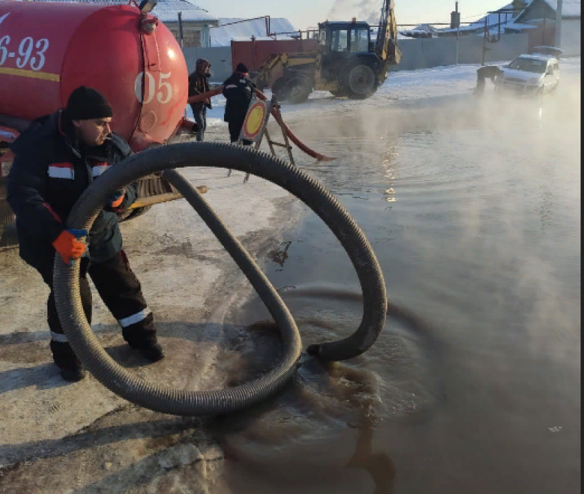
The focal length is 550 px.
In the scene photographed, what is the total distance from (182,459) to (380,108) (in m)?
16.7

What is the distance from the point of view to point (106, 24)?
180 inches

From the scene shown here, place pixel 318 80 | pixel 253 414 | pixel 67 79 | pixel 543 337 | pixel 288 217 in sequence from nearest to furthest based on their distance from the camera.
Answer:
1. pixel 253 414
2. pixel 543 337
3. pixel 67 79
4. pixel 288 217
5. pixel 318 80

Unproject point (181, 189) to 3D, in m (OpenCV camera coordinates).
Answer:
(-0.84, -0.44, 4.12)

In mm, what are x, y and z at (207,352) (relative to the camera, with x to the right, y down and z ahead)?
(-551, 688, 3553)

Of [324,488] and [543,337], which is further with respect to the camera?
[543,337]

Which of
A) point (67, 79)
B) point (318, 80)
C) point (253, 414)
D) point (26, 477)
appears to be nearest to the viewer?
point (26, 477)

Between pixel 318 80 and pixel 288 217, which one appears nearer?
pixel 288 217

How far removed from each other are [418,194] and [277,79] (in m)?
14.0

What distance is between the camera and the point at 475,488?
248 centimetres

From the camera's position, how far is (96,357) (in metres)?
2.83

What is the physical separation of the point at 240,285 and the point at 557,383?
2.46 metres

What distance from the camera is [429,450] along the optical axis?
2.71 meters

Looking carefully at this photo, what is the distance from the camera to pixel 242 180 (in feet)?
26.3

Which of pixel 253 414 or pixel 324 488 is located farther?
pixel 253 414

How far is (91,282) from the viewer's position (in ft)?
15.2

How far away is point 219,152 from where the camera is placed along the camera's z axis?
9.18 ft

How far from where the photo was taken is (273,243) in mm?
5523

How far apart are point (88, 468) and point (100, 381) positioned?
0.44 meters

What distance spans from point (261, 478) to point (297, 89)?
18.2 metres

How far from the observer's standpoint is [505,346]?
3.57 meters

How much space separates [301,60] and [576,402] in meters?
18.3

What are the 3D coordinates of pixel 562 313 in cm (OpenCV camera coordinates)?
(195, 48, 395)
